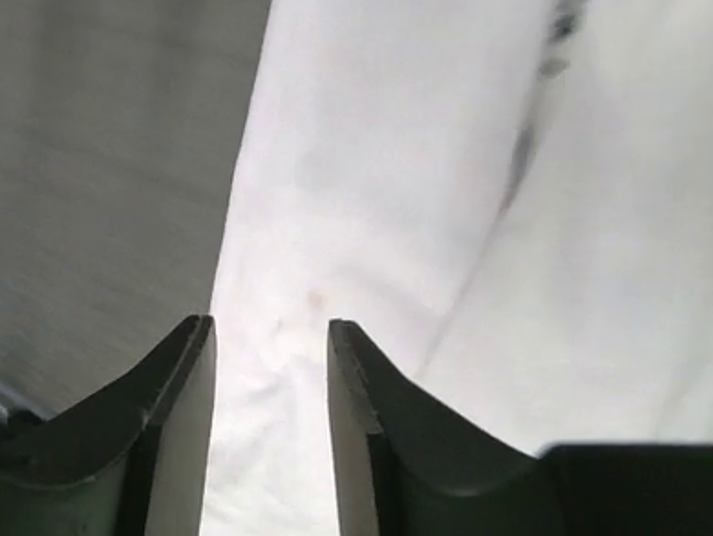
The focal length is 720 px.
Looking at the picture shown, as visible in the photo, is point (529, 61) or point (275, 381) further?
point (275, 381)

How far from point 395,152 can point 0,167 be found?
251 mm

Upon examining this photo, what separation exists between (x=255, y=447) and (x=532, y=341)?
142 mm

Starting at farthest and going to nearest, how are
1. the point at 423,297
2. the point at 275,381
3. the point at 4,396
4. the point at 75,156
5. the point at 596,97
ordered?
the point at 4,396
the point at 75,156
the point at 275,381
the point at 423,297
the point at 596,97

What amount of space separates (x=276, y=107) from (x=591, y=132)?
0.127 metres

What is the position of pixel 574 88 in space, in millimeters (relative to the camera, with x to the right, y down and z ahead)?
(71, -59, 242)

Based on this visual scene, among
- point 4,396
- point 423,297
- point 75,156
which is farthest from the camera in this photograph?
point 4,396

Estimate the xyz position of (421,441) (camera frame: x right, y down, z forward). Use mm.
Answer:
(7, 20, 84)

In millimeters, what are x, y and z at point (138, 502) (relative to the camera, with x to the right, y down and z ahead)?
(-21, 22, 67)

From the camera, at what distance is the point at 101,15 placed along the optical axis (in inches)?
13.29

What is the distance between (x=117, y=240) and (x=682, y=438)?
267 mm

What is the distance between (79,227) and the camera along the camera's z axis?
374 mm

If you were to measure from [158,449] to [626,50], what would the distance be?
0.206 meters

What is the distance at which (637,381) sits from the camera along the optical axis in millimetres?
256

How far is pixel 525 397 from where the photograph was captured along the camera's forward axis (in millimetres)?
276

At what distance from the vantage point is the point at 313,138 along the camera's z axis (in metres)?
0.296

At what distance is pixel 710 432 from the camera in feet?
0.842

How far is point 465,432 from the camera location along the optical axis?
3.48 inches

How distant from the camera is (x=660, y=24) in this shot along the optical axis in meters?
0.225

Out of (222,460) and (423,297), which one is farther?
(222,460)

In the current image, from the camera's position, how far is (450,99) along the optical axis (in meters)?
0.264

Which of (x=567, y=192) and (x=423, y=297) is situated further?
(x=423, y=297)

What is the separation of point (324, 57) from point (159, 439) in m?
0.231
